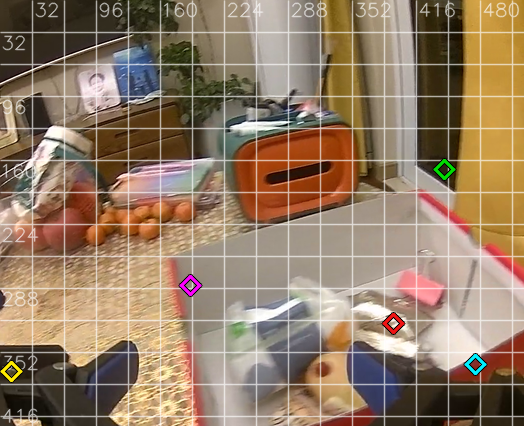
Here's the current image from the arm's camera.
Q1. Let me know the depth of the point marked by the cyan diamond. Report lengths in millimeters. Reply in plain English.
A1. Around 205 mm.

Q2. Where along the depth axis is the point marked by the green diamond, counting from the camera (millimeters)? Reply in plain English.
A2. Maybe 1554 mm.

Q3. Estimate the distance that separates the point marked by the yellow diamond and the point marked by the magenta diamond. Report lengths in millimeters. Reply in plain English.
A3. Around 227 mm, point to point.

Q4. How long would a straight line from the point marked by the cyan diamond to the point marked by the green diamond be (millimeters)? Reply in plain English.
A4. I'd say 1532 mm.

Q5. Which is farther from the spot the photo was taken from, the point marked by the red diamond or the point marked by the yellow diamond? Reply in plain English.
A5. Looks like the point marked by the red diamond.

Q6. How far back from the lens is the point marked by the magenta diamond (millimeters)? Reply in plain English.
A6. The camera is 374 mm from the point marked by the magenta diamond.

